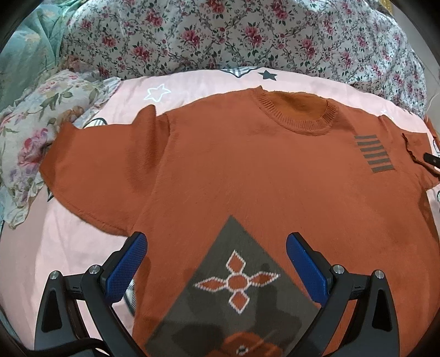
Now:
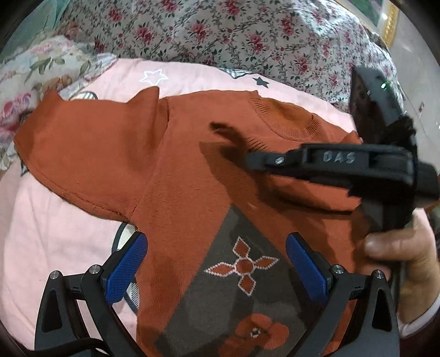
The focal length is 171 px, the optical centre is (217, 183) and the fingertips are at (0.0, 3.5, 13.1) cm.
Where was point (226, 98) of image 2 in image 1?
[227, 100]
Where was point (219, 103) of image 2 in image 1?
[220, 107]
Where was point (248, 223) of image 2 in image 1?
[246, 235]
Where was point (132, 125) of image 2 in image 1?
[134, 146]
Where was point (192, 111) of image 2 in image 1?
[193, 121]
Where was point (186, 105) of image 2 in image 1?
[186, 116]
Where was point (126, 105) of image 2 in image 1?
[131, 126]
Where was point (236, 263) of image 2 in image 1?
[229, 279]
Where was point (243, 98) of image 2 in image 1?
[246, 97]
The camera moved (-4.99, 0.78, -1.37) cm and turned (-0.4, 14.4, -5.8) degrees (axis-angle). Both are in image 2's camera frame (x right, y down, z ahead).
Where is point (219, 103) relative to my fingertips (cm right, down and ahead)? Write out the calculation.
Same point in image 1: (220, 107)
Lens distortion: small
Corrected for the turn = (220, 107) rotated by (0.4, -14.4, 5.8) degrees = (184, 102)
Disparity in x = 184 - 219 = -35 px
Pixels from centre = 184 - 217 = -33 px
Depth = (focal length * move right - pixels from centre * move ahead) / disparity = (171 * (-4.99) - (-33) * (-1.37)) / (-35) = (-853.29 - 45.21) / (-35) = -898.5 / (-35) = 25.7 cm
Right of the camera: about 0.3 cm
Down from the camera: about -13.2 cm
From the fingertips = (right, down, depth) - fingertips = (0.3, -13.2, 25.7) - (0.0, 3.5, 13.1) = (0.3, -16.7, 12.6) cm
Between the fingers? no
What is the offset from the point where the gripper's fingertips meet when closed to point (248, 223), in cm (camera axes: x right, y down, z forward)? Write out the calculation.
Same point in image 1: (246, 235)
Lens distortion: small
Corrected for the turn = (246, 235) rotated by (0.4, -14.4, 5.8) degrees = (197, 234)
Disparity in x = 197 - 248 = -51 px
Pixels from centre = 197 - 217 = -20 px
Depth = (focal length * move right - pixels from centre * move ahead) / disparity = (171 * (-4.99) - (-20) * (-1.37)) / (-51) = (-853.29 - 27.4) / (-51) = -880.69 / (-51) = 17.3 cm
Right of the camera = (x - centre x) * depth / focal length = (248 - 217) * 17.3 / 171 = 3.1 cm
Down from the camera = (y - centre y) * depth / focal length = (223 - 183) * 17.3 / 171 = 4.0 cm
From the fingertips = (right, down, depth) - fingertips = (3.1, 4.0, 17.3) - (0.0, 3.5, 13.1) = (3.1, 0.5, 4.2) cm
Between the fingers? no
